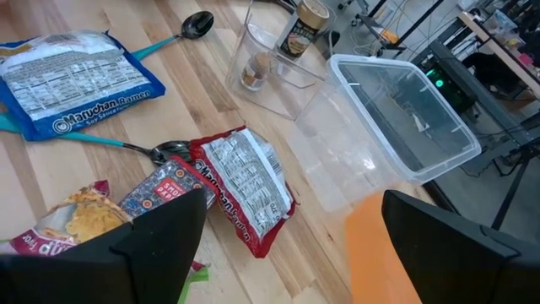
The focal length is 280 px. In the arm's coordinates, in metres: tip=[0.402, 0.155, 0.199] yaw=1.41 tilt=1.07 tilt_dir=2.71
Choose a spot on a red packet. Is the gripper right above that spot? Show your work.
Red packet: at (245, 190)
Going straight down, the gripper lands at: (184, 293)
Gap right in the picture ≈ 0.036 m
Gap up in the picture ≈ 0.095 m
Picture right, in the arm's axes = (cos(yaw), sin(yaw)) = (cos(1.41), sin(1.41)) = (0.160, 0.987)
Picture up, in the arm's axes = (-sin(yaw), cos(yaw)) = (-0.987, 0.160)
Move = gap right · picture right + gap up · picture up = 0.036 · (0.160, 0.987) + 0.095 · (-0.987, 0.160) = (-0.088, 0.051) m
Target = tip + move = (0.402, 0.155) + (-0.088, 0.051) = (0.314, 0.206) m
Length of the move = √((-0.088)² + 0.051²) = 0.102 m
Lined up (within 0.02 m)? 0.102 ≥ 0.02, so no
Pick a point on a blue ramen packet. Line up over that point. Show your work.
Blue ramen packet: at (76, 80)
Going straight down, the gripper lands at: (184, 293)
Gap right in the picture ≈ -0.156 m
Gap up in the picture ≈ 0.182 m
Picture right, in the arm's axes = (cos(yaw), sin(yaw)) = (cos(1.41), sin(1.41)) = (0.160, 0.987)
Picture up, in the arm's axes = (-sin(yaw), cos(yaw)) = (-0.987, 0.160)
Move = gap right · picture right + gap up · picture up = -0.156 · (0.160, 0.987) + 0.182 · (-0.987, 0.160) = (-0.205, -0.125) m
Target = tip + move = (0.402, 0.155) + (-0.205, -0.125) = (0.197, 0.030) m
Length of the move = √((-0.205)² + (-0.125)²) = 0.240 m
Lined up before the move (within 0.02 m)? 0.240 ≥ 0.02, so no
